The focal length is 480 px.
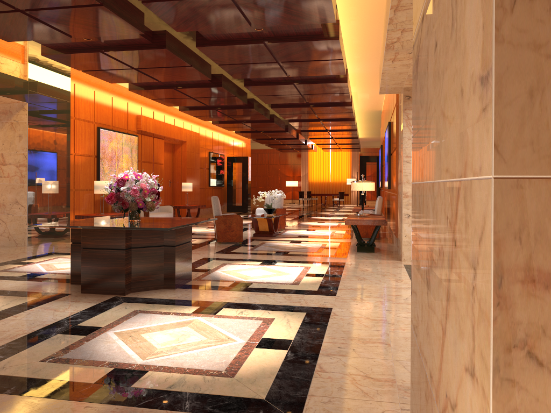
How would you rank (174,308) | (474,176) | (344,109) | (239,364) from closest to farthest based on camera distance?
(474,176) < (239,364) < (174,308) < (344,109)

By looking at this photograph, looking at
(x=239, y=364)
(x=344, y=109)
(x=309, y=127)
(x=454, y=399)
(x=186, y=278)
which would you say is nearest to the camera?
(x=454, y=399)

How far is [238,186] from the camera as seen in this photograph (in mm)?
24082

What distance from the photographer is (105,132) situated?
38.6 feet

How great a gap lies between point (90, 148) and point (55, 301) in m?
7.07

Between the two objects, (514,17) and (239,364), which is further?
(239,364)

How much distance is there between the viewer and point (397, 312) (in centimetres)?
445

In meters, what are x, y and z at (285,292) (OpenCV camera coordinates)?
(0.11, 1.16, 5.26)

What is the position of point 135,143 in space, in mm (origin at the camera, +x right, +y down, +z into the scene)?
(-3905, -1230, 13281)

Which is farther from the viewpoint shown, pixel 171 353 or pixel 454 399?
pixel 171 353

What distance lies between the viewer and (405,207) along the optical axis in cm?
746

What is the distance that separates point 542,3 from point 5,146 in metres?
10.2

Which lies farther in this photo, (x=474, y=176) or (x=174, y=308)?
(x=174, y=308)

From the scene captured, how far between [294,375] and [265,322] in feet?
3.76

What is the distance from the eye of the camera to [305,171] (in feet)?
106

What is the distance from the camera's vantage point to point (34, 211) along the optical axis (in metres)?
9.28

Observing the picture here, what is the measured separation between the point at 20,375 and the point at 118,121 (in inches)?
406

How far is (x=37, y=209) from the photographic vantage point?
9.36 m

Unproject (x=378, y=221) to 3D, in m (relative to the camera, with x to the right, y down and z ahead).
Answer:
(1.77, 0.60, 8.25)

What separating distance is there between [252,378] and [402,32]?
3.63 metres

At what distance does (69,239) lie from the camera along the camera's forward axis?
10385 mm

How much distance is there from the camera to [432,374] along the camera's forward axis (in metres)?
1.34

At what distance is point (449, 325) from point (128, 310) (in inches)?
155
